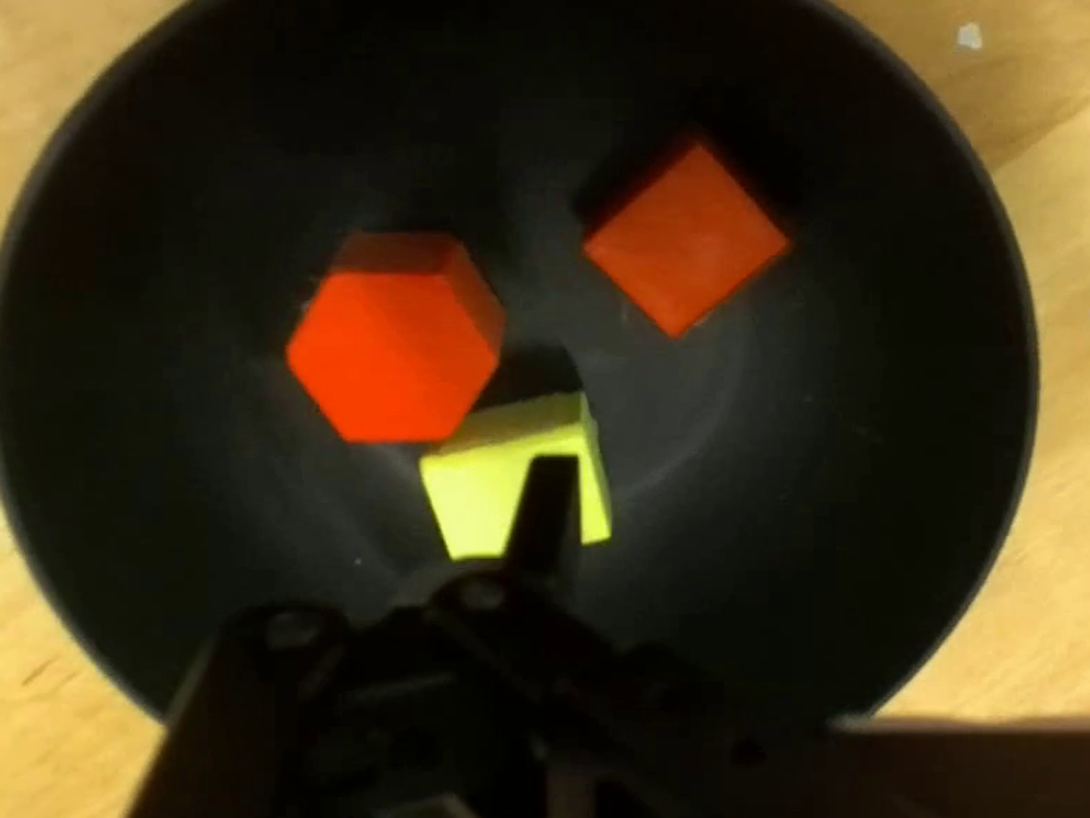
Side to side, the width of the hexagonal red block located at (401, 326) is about 35 mm.
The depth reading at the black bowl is 197 mm.
